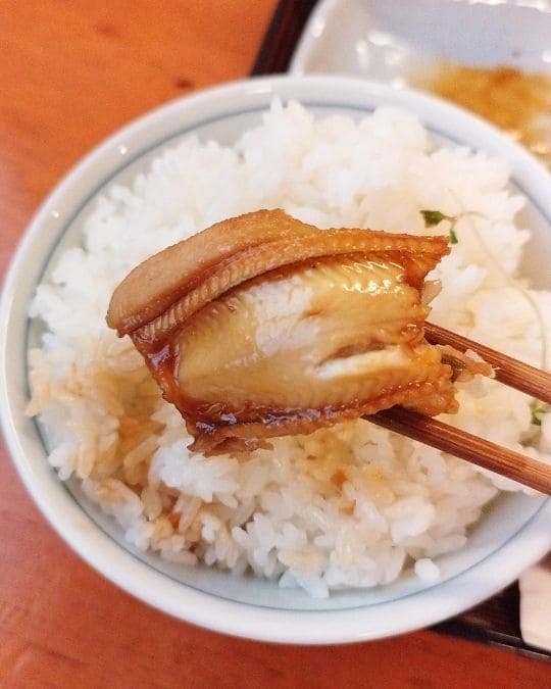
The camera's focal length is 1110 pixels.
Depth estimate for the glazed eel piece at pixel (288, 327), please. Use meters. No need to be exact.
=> About 0.16 meters
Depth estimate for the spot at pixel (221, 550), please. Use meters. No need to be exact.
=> About 0.20 meters
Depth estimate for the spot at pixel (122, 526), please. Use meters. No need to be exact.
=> About 0.20 meters
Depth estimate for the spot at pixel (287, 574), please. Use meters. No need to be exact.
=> About 0.20 meters
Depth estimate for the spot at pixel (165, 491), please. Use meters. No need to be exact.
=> About 0.21 meters
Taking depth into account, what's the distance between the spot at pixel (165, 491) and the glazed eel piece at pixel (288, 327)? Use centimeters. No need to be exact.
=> About 6 centimeters
